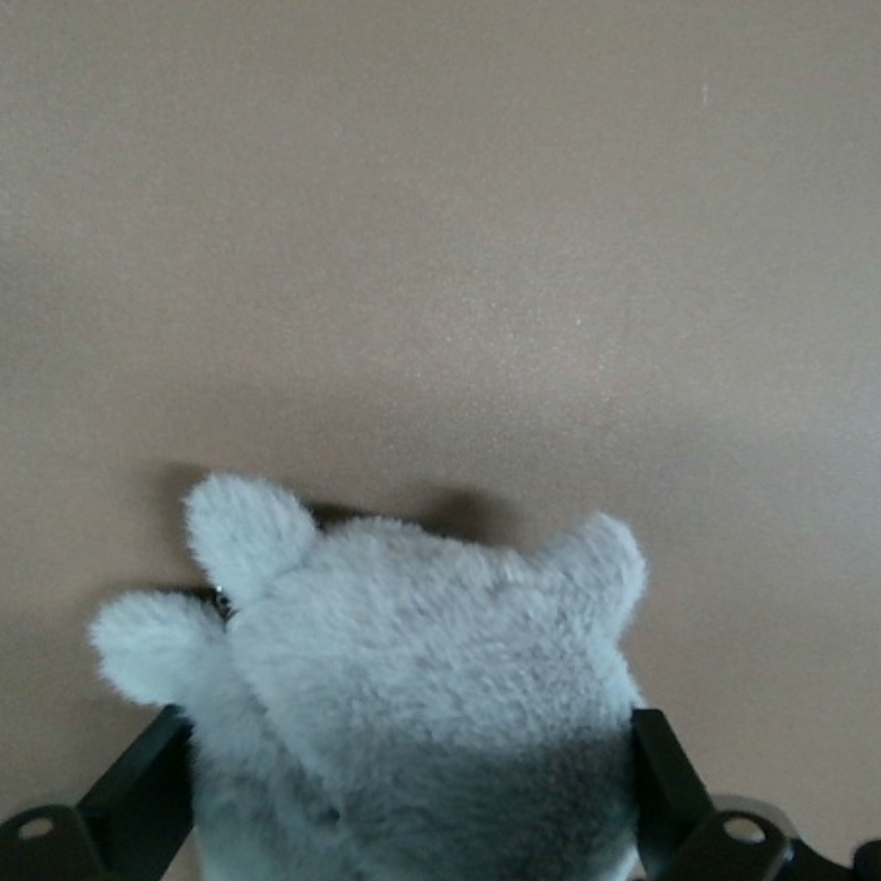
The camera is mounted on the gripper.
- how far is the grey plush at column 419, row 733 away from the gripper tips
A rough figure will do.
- About 4 cm straight-line.
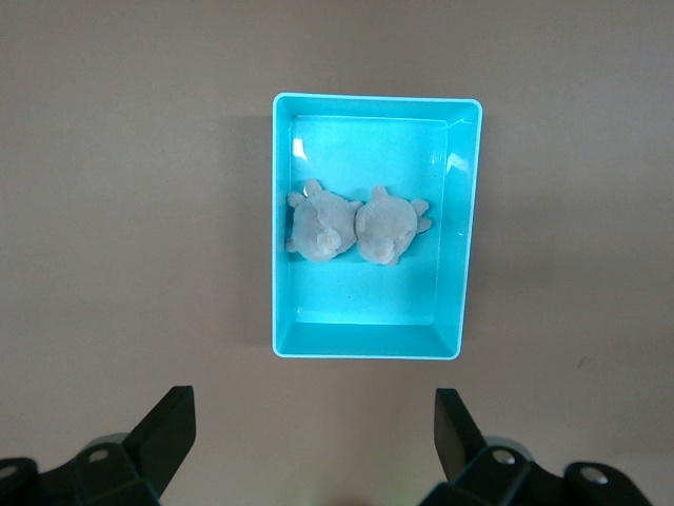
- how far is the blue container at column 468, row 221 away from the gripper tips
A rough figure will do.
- About 39 cm straight-line.
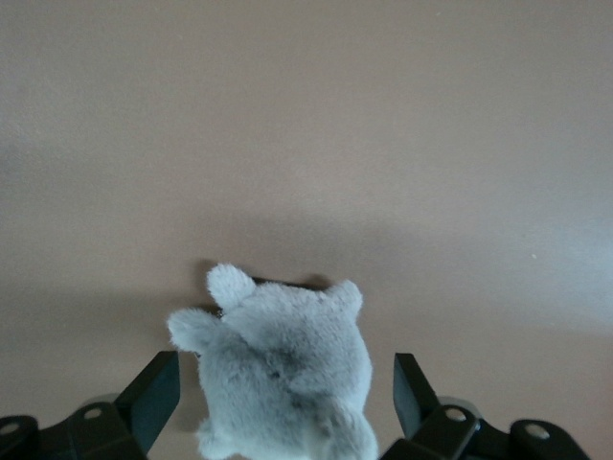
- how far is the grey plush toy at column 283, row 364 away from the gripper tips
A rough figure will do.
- About 1 cm straight-line.
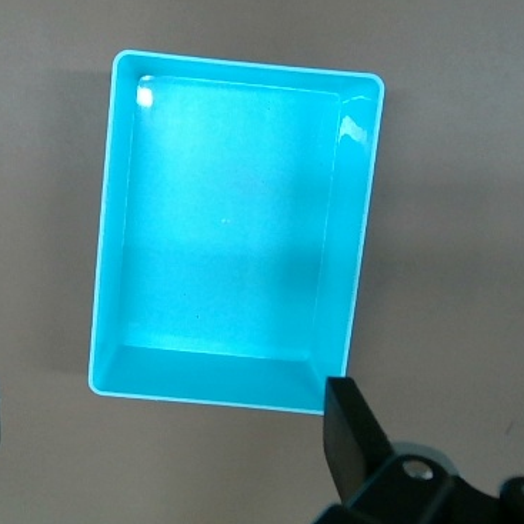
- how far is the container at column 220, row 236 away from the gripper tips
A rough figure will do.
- About 44 cm straight-line.
